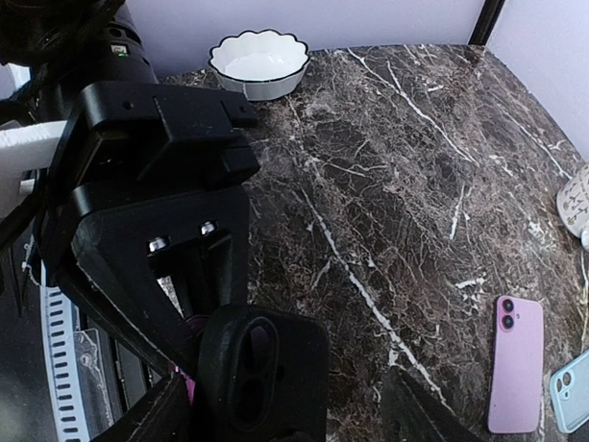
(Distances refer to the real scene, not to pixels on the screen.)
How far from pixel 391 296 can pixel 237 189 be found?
23.1 cm

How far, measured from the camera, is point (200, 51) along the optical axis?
483mm

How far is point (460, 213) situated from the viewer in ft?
1.159

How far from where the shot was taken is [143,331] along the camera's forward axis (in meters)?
0.090

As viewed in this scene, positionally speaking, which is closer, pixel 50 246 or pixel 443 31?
pixel 50 246

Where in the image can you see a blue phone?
(579, 385)

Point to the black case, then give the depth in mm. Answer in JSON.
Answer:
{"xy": [262, 376], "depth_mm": 93}

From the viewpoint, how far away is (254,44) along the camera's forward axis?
44.5 cm

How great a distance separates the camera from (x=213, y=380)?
85mm

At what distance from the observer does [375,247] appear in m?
0.328

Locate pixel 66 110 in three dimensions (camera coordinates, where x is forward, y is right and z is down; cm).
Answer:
(9.1, -7.9, -3.8)

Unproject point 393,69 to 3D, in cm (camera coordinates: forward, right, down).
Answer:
(48.3, 16.3, -24.6)

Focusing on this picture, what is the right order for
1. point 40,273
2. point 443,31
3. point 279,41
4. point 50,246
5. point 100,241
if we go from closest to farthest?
point 100,241, point 50,246, point 40,273, point 279,41, point 443,31

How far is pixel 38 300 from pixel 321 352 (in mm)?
326

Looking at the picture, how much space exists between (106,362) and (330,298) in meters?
0.222

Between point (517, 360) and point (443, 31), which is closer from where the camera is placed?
point (517, 360)

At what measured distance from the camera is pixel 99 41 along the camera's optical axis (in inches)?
3.89

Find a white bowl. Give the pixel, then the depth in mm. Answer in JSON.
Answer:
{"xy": [258, 59], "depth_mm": 449}

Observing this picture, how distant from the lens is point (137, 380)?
0.250 metres

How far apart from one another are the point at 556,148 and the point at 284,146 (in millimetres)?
464
